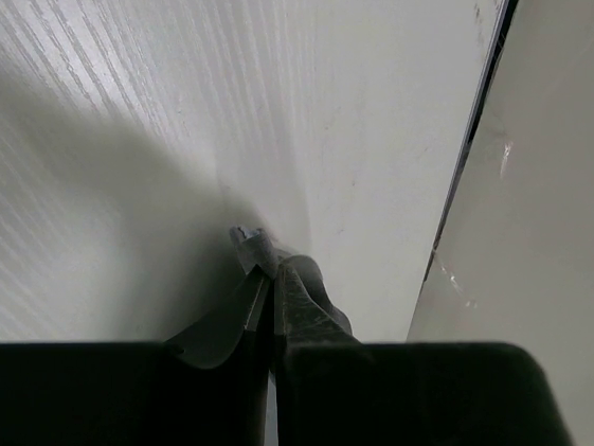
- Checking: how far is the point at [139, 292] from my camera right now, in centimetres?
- 18 cm.
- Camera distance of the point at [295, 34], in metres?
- 0.16 m.
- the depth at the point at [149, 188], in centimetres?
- 15 cm.
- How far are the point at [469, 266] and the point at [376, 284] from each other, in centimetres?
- 19 cm.
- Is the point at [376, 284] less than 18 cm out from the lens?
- No.
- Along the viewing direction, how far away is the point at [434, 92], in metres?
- 0.28 m.
